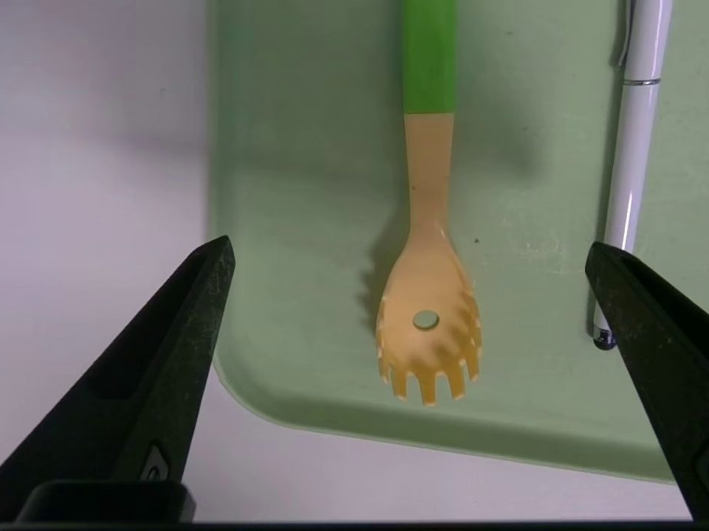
- How far is point 15,489 from point 408,43 (millimeters)?
- 124 millimeters
- Quick sanity check: point 15,489 more than 30 millimeters out from the camera? Answer yes or no.
- Yes
- I want to know how far point 208,219 is from point 149,193. I need it in millimeters.
- 22 millimeters
- Say the depth of point 512,449. I need it in millimeters.
- 195 millimeters
- Hey, which is nearer the camera, point 408,43 or point 208,219?
- Point 408,43
- Depth reading at point 289,56 (millimeters)?
- 142 millimeters
- How far is point 149,193 from me, looking through this camera (millimeters)?
- 167 millimeters
- How far is point 487,237 from where the picture was taken (millimeters)?
- 161 millimeters
